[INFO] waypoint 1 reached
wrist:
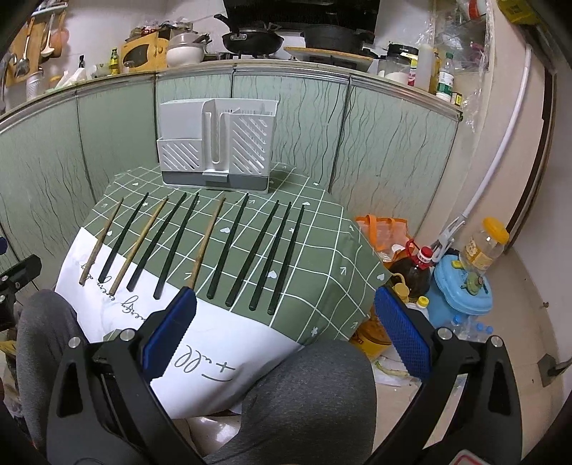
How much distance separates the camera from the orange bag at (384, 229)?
87.1 cm.
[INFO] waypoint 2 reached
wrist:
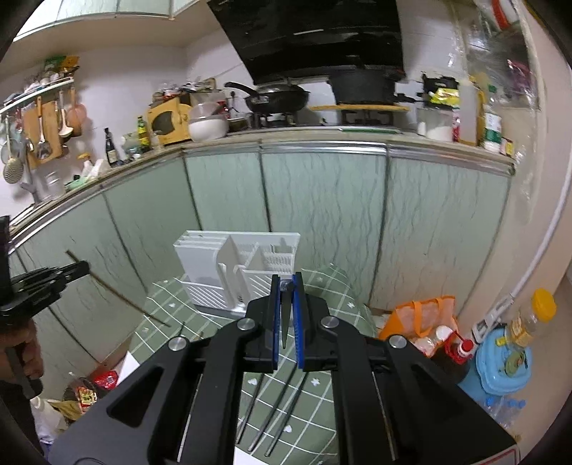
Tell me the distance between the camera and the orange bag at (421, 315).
67.5 cm.
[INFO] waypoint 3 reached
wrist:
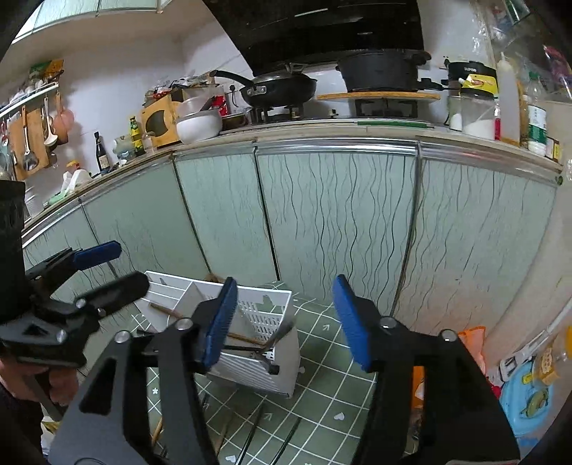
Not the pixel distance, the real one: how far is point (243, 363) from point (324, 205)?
53.9 cm.
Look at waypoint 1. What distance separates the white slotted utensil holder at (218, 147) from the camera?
44.0 cm.
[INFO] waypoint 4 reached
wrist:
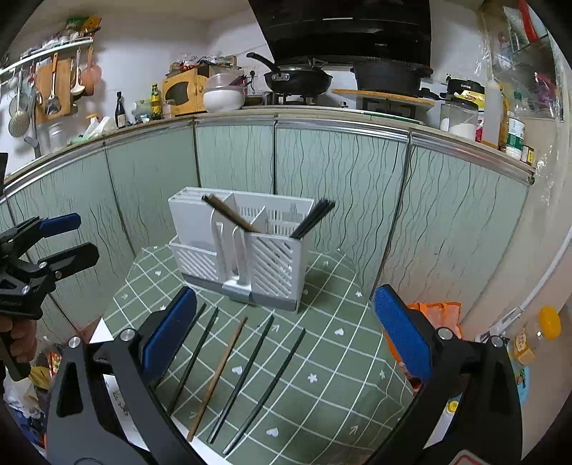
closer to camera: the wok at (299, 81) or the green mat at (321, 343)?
The green mat.
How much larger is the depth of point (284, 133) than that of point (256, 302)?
37.6 cm.
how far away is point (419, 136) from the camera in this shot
55.1 cm.
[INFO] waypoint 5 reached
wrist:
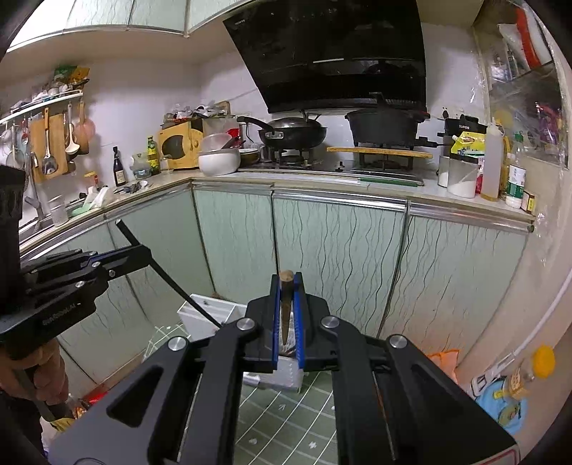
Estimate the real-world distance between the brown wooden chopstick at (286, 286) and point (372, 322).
90.0 cm.
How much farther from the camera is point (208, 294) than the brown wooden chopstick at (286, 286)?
123.3 cm.
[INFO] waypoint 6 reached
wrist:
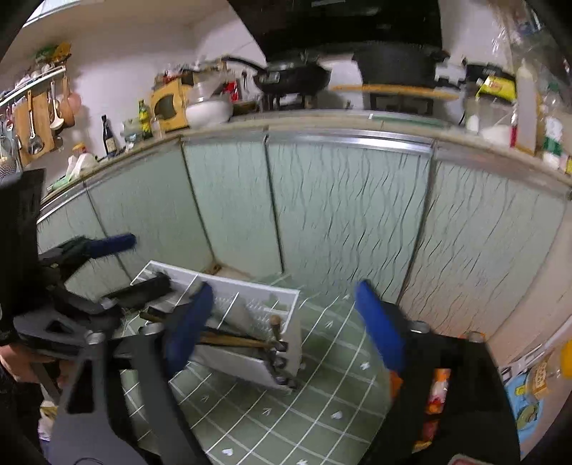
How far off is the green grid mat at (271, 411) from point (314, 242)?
58.5 cm.
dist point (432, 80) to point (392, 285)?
74.5 cm.
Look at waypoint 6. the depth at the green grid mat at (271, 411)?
28.9 cm.
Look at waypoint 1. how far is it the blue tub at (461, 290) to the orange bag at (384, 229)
42.6 cm.
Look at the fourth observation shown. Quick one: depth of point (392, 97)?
69.2 cm.
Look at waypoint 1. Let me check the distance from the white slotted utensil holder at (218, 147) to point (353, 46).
95.9 cm.
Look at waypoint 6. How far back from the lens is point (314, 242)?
78.9 cm.
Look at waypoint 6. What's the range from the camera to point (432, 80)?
49.2 cm.
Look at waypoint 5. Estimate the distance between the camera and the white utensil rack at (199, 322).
39.5 cm.
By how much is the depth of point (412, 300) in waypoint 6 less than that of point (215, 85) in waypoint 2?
77.4 cm.
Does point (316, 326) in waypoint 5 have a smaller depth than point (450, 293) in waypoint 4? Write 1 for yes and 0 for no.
1
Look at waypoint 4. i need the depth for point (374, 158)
67.1 cm.
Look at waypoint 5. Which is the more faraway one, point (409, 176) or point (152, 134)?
Point (152, 134).
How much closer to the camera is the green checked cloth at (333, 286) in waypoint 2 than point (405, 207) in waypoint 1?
32.9 cm.
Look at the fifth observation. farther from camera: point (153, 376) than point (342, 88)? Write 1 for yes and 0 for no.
0
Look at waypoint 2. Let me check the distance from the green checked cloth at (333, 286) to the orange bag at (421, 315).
43.6 cm.
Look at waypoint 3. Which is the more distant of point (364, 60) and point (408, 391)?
Point (364, 60).
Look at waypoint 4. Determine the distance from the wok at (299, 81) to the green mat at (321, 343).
106.2 cm.
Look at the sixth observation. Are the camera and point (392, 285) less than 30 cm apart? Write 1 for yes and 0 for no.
0
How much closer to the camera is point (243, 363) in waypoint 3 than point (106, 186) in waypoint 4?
46.5 cm.
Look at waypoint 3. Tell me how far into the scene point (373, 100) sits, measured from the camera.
72.3 cm.
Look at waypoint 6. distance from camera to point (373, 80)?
59.1 cm.
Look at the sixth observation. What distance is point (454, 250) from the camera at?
49.0 cm.
